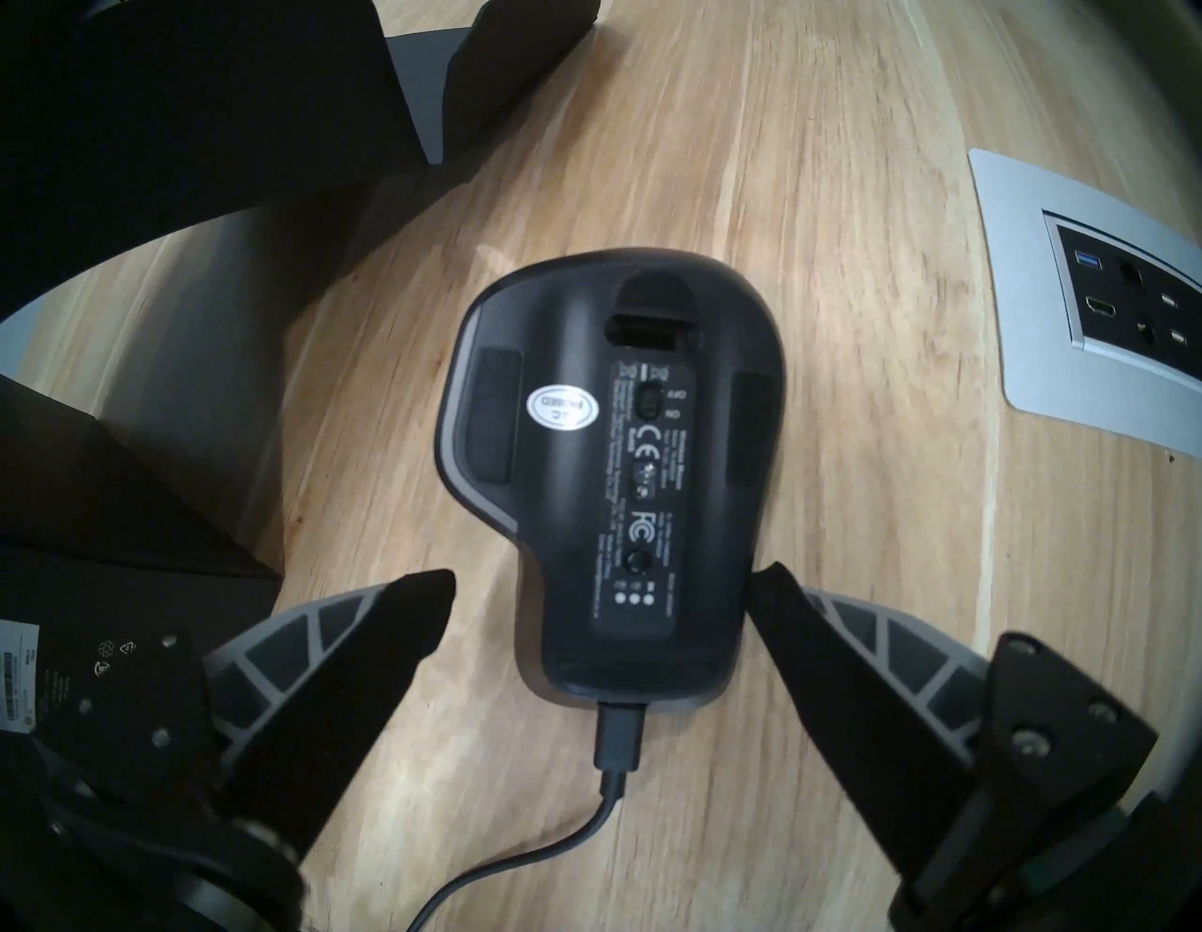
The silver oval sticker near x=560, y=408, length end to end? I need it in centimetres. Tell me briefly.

End to end, the silver oval sticker near x=560, y=408 spans about 1.7 cm.

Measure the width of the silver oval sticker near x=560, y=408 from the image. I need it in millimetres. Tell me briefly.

Edge to edge, the silver oval sticker near x=560, y=408 spans 10 mm.

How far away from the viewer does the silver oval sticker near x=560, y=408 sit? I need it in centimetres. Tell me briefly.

The distance from the camera to the silver oval sticker near x=560, y=408 is 10.2 cm.

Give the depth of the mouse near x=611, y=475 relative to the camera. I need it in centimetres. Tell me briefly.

The estimated depth of the mouse near x=611, y=475 from the camera is 10.1 cm.

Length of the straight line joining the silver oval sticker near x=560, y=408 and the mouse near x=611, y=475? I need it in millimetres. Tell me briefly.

From the silver oval sticker near x=560, y=408 to the mouse near x=611, y=475 it is 19 mm.

